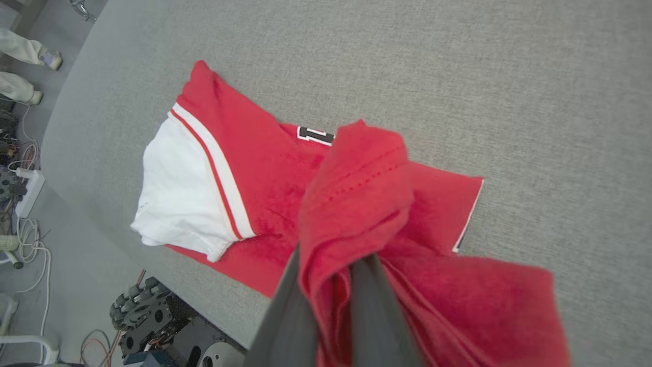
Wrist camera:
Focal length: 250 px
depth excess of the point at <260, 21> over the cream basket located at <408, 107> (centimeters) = Can't see any cream basket
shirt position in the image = <244, 152>
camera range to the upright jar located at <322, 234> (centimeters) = No upright jar visible
